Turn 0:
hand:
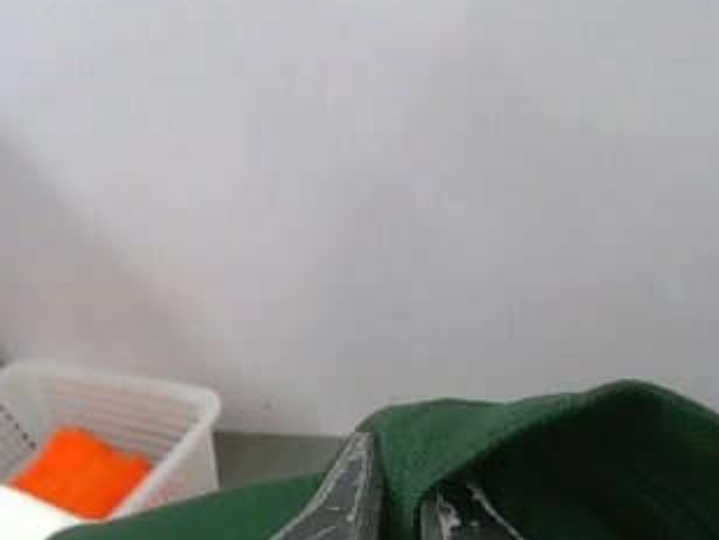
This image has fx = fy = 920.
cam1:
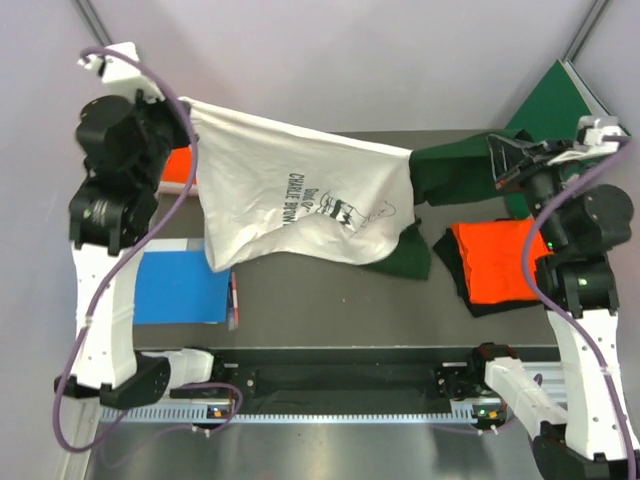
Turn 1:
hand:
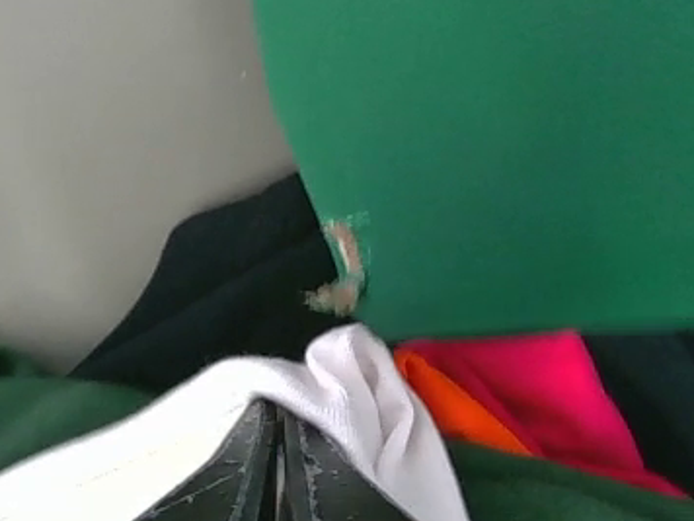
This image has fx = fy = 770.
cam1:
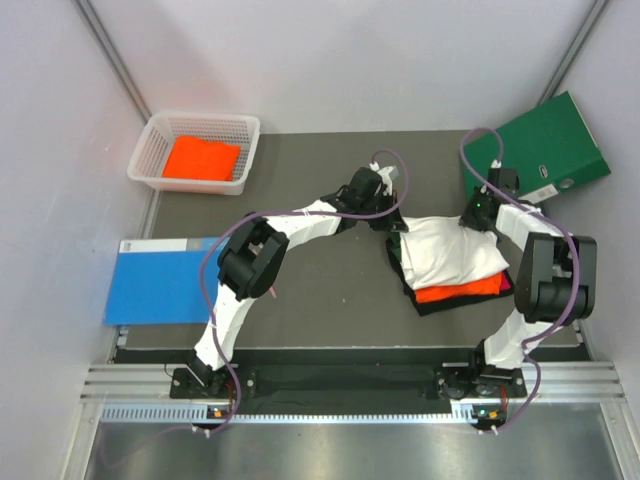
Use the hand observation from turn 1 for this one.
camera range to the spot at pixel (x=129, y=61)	17.7 cm
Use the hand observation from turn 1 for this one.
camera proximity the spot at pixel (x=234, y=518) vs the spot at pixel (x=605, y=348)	the spot at pixel (x=234, y=518)
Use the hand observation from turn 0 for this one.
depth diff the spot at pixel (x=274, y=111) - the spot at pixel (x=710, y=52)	16.1 cm
